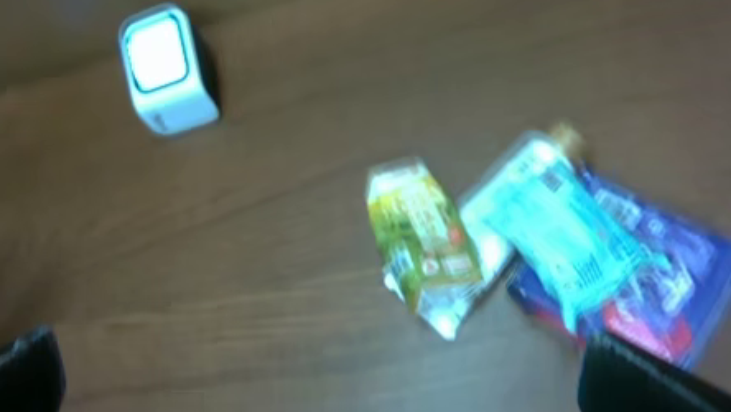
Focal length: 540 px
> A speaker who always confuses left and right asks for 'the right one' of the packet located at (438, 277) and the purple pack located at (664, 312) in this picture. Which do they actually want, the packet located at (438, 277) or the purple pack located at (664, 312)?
the packet
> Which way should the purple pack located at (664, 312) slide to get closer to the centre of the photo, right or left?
left
